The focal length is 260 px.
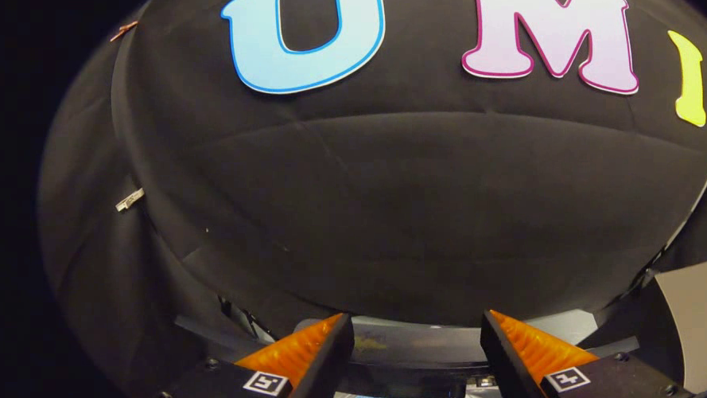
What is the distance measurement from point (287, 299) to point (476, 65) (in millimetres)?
854

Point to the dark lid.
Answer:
(412, 350)

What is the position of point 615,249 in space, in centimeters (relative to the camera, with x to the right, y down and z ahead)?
(65.8, 14.0, 40.2)

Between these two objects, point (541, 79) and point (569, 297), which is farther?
point (569, 297)

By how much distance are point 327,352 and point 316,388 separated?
0.088ft

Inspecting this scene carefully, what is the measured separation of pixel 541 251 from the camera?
0.456 m

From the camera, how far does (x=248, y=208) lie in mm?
564

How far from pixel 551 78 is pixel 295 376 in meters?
0.496

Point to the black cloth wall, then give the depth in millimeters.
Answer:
[412, 207], 470 millimeters

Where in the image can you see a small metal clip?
(130, 200)

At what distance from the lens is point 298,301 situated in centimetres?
76.1

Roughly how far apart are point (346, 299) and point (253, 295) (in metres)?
0.355

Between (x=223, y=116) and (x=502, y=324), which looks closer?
(x=502, y=324)

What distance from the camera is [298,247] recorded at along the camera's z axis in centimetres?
59.6

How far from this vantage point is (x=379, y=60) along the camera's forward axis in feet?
1.143

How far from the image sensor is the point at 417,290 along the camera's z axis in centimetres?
60.5

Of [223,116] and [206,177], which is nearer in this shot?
[223,116]

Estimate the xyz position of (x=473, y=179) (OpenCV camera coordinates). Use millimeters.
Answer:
(204, -41, 413)

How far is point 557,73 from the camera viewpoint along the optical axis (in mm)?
276

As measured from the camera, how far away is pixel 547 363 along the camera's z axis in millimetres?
62
